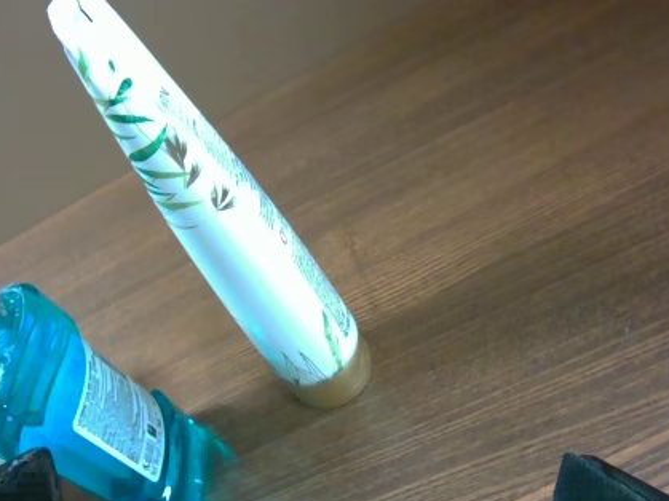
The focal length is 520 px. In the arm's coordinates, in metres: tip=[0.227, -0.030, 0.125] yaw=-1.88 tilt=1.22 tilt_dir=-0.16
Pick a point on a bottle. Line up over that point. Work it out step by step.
Bottle: pixel (35, 393)
Spot straight below the gripper: below the image
Gap right in the image ≈ -0.123 m
Gap up in the image ≈ 0.059 m
Image right, in the arm's axes = (cos(yaw), sin(yaw)) = (cos(-1.88), sin(-1.88)) = (-0.304, -0.953)
Image up, in the arm's axes = (-sin(yaw), cos(yaw)) = (0.953, -0.304)
Move = gap right × image right + gap up × image up = -0.123 × (-0.304, -0.953) + 0.059 × (0.953, -0.304) = (0.094, 0.099) m
Target = tip + move = (0.227, -0.030) + (0.094, 0.099) = (0.321, 0.069) m
Length of the move = √(0.094² + 0.099²) = 0.137 m
Lined up before the move (within 0.02 m)? 0.137 ≥ 0.02, so no
